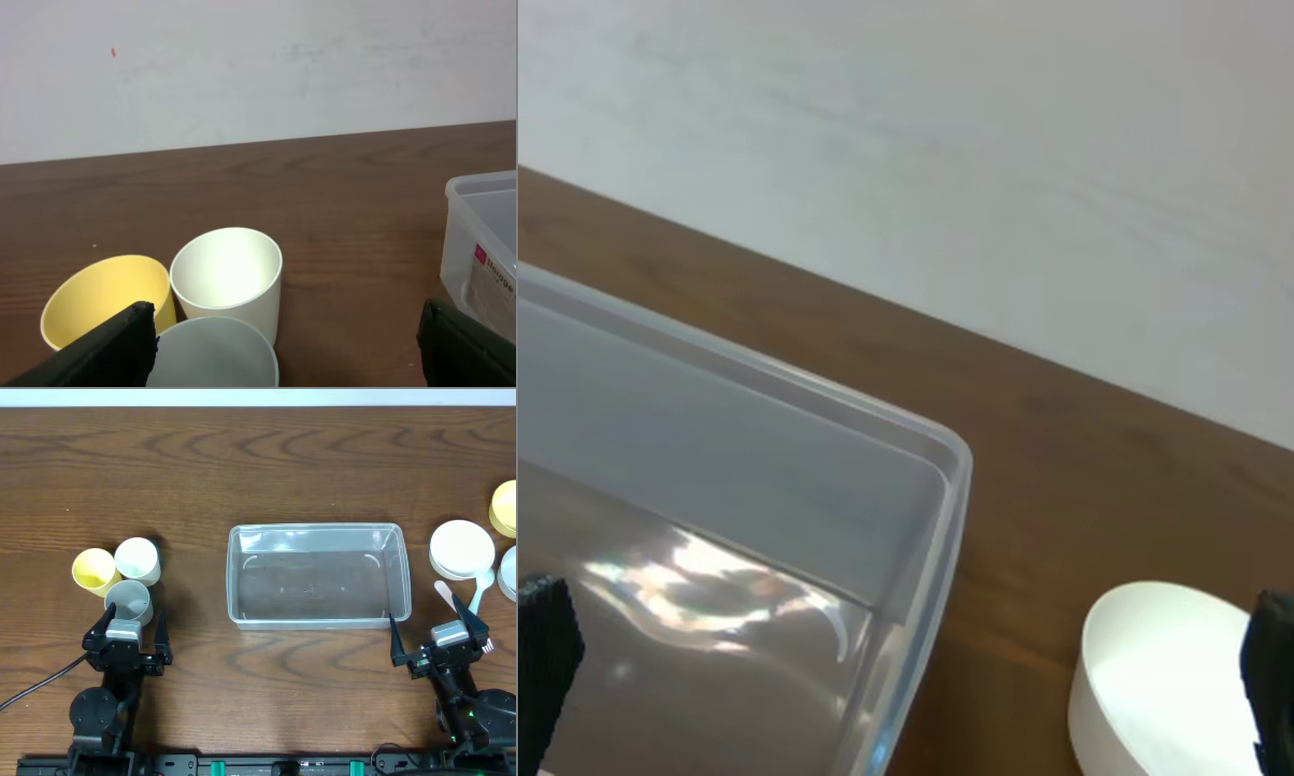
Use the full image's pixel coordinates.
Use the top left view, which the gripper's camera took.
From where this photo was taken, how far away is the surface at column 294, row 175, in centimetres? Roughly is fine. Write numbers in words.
Fifty centimetres

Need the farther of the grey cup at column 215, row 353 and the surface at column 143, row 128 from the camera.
The surface at column 143, row 128

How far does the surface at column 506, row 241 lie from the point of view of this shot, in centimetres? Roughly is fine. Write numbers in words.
Twenty-nine centimetres

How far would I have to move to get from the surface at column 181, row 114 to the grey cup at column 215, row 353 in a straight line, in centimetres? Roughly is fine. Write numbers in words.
Forty-four centimetres

